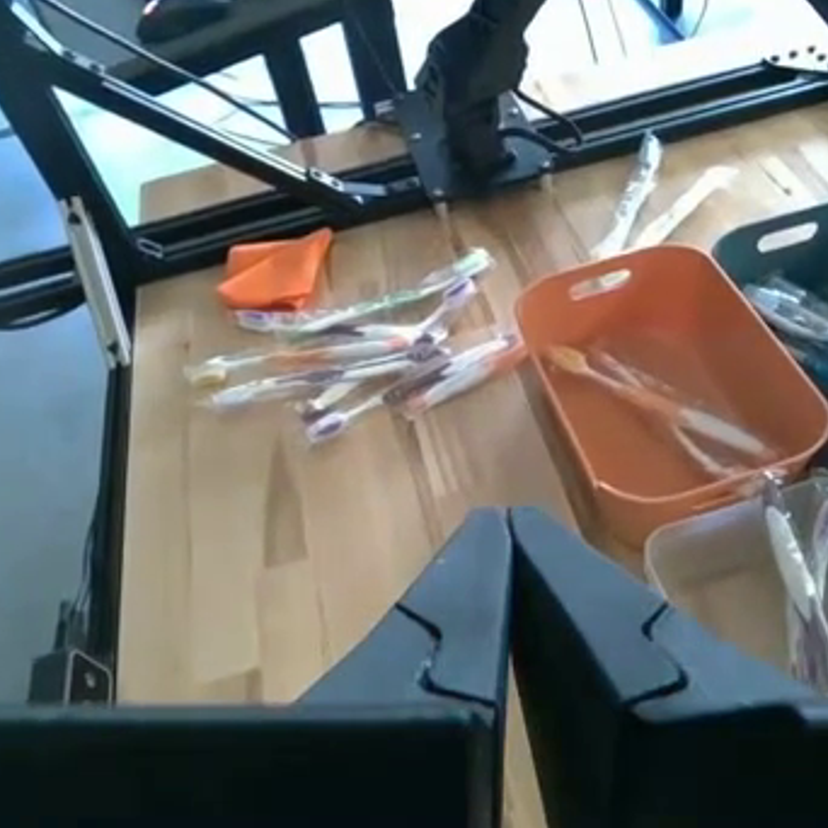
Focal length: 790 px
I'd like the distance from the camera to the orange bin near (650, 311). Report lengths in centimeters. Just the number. 60.1
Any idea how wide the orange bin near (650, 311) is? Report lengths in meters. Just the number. 0.152
